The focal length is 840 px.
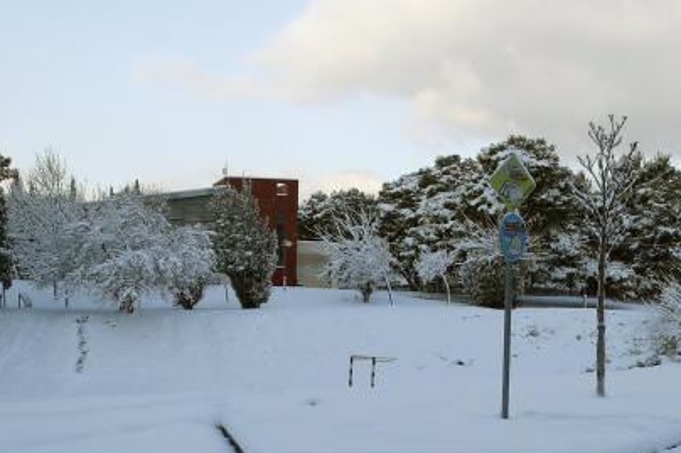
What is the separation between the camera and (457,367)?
27.9 meters

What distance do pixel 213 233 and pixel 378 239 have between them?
8768mm

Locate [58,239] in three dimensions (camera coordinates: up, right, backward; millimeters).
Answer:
(-782, -11872, -38657)

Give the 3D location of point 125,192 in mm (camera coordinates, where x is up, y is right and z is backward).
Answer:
(1281, -9149, -39127)

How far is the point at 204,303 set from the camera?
42.8 m

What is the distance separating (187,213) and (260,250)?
64.4ft

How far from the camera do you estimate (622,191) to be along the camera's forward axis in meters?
14.3

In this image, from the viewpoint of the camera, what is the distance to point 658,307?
975 inches

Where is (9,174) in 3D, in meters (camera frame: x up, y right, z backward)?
(1.99, -13.90, -39.36)

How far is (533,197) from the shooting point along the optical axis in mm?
43434

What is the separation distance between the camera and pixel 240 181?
217 feet

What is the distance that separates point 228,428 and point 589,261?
3785cm

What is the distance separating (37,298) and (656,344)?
32634mm

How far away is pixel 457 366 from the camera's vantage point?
28.3 meters

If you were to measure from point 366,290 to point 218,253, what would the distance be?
26.8 feet

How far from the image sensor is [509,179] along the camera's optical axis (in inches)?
397

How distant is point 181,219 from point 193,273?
21.6 m

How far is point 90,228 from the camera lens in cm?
3686
